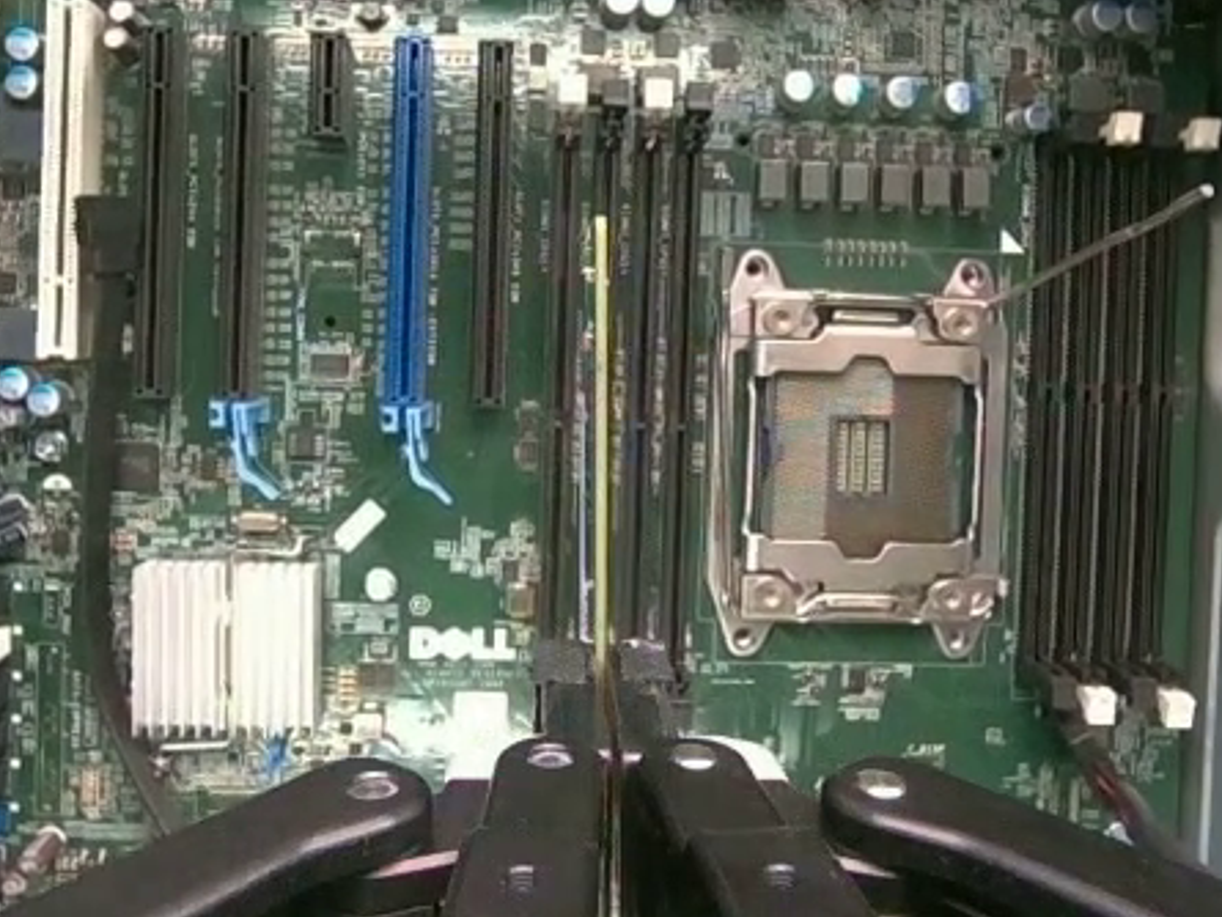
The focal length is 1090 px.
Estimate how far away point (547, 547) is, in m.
0.271
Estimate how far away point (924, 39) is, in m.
0.277
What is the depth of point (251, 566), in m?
0.266
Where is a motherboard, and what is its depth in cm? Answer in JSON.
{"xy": [575, 207], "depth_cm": 27.1}
